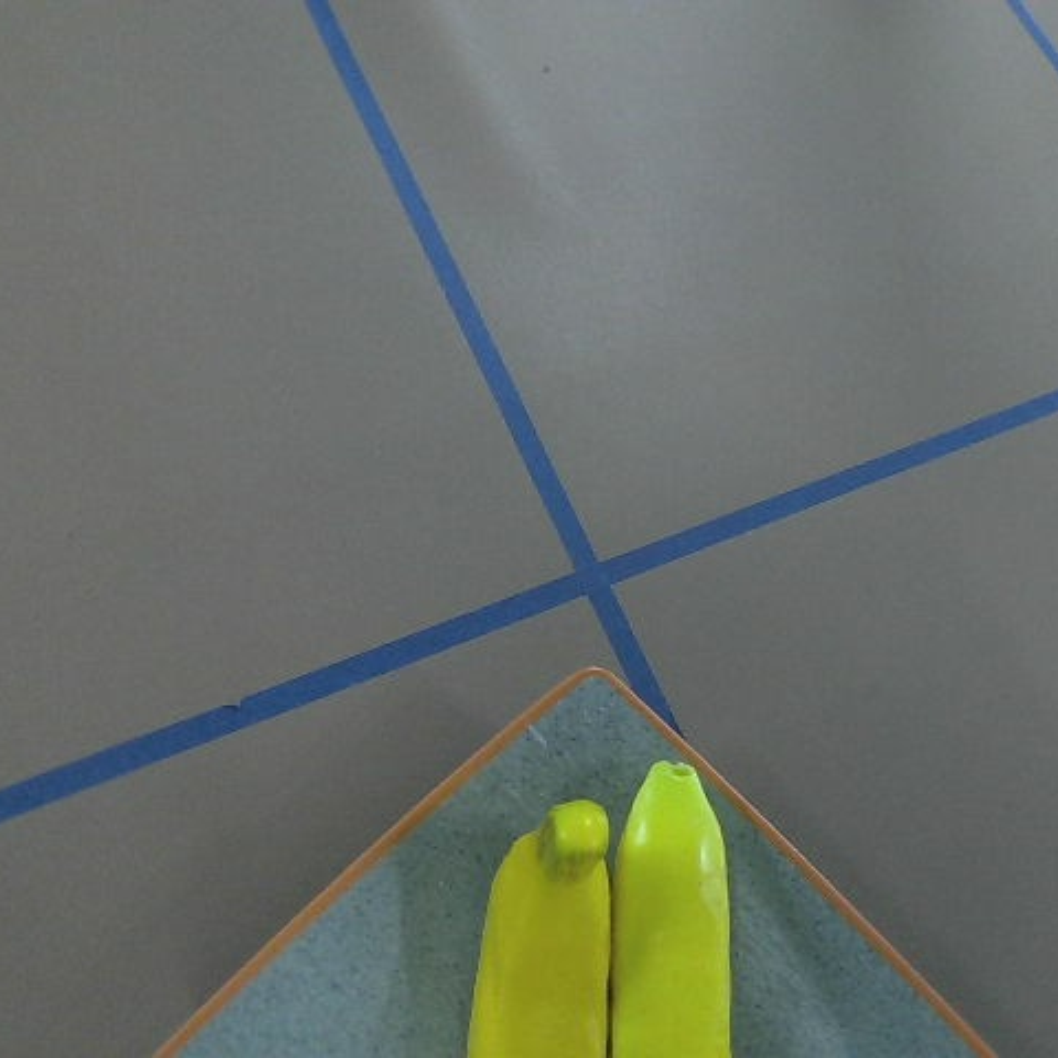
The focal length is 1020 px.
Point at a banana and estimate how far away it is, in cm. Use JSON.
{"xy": [541, 979], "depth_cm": 26.2}
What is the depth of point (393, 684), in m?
0.362
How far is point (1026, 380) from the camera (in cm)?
49.5
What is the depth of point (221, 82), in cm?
44.5
